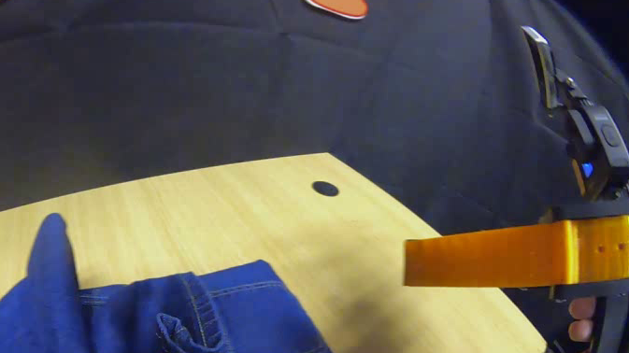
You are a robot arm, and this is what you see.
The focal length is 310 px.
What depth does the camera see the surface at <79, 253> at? The depth is 28.9 centimeters.
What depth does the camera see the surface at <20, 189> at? The depth is 29.3 centimeters.
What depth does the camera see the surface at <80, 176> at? The depth is 36.6 centimeters.
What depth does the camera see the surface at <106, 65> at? The depth is 28.5 centimeters.
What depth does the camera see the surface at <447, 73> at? The depth is 53.0 centimeters.
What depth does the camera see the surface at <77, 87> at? The depth is 28.3 centimeters.
